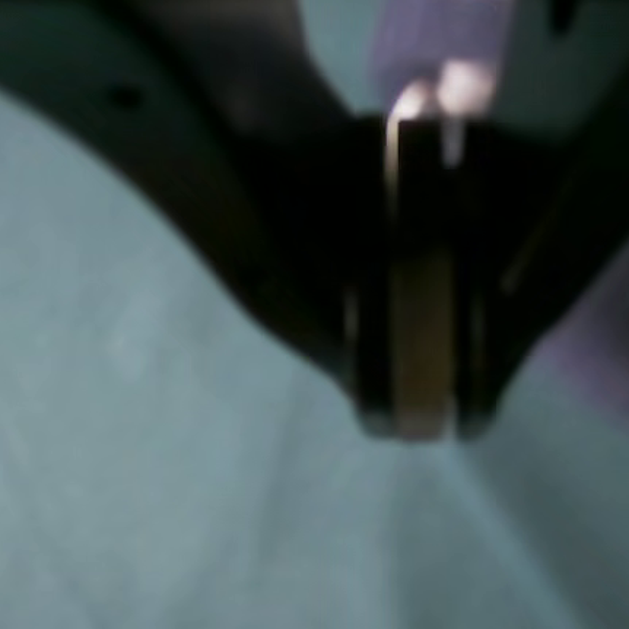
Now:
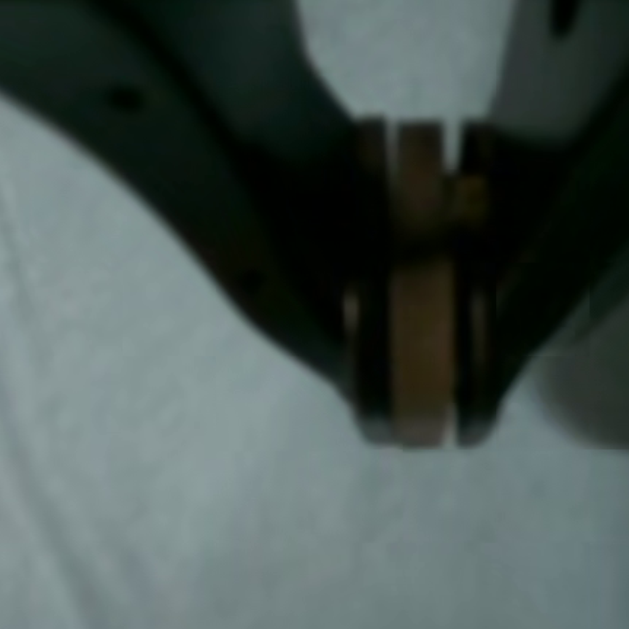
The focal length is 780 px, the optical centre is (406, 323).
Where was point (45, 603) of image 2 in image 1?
out of view
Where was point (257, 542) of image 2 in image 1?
out of view
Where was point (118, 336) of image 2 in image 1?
[73, 514]
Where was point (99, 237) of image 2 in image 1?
[57, 452]
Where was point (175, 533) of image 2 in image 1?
out of view
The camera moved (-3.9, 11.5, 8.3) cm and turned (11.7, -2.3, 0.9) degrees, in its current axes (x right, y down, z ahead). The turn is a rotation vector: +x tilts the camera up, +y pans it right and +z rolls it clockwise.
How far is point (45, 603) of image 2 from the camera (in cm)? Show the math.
Match in image 1: out of view, so can't triangulate
Depth ≈ 17.1 cm
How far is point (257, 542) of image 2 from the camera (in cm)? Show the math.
Match in image 1: out of view, so can't triangulate
Depth ≈ 15.6 cm
